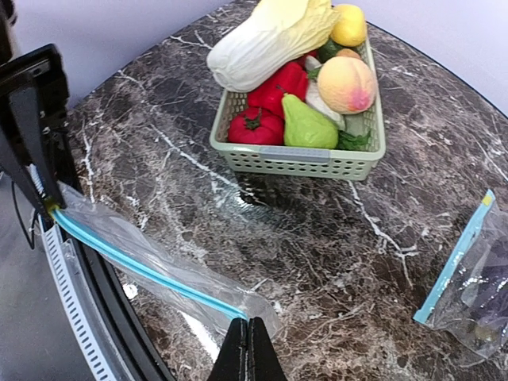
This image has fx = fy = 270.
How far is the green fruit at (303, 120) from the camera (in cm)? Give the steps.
Actual size ≈ 5.9 cm
Edges: (284, 120), (333, 122)
Apparent size = √((333 − 284)² + (122 − 120)²) = 49 px
Depth = focal length × actual size / apparent size = 270 × 5.9 / 49 = 32.5 cm
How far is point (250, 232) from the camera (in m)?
0.357
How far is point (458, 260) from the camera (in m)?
0.250
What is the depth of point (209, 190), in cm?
39.4
